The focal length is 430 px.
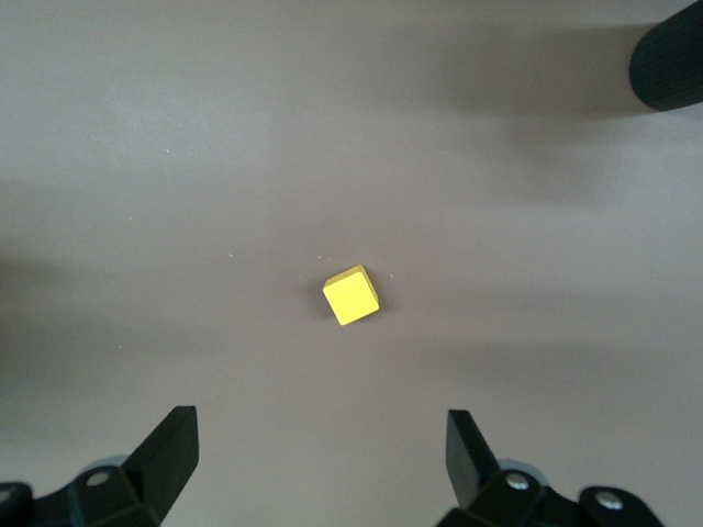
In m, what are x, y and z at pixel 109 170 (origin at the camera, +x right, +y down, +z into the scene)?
(-0.299, -0.115, 0.514)

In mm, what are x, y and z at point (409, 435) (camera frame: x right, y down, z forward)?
(73, 226, 562)

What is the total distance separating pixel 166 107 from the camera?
0.499 metres

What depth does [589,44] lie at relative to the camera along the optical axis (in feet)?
1.551

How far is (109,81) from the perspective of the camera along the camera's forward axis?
496 mm

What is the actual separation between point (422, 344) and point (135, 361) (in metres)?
0.376

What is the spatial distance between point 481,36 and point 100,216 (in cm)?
50.2

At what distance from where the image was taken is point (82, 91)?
19.63 inches

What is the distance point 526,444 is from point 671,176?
37.7 centimetres

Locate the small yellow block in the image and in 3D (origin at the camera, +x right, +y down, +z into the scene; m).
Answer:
[352,298], at (-0.003, 0.037, 0.480)

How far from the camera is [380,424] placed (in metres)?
0.561

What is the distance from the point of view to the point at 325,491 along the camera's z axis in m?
0.582

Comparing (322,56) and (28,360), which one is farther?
(28,360)

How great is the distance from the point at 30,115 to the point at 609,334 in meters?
0.757

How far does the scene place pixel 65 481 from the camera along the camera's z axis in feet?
1.944

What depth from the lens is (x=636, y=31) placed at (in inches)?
18.48

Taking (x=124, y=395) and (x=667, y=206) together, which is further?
(x=124, y=395)

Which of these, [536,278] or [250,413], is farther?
[250,413]
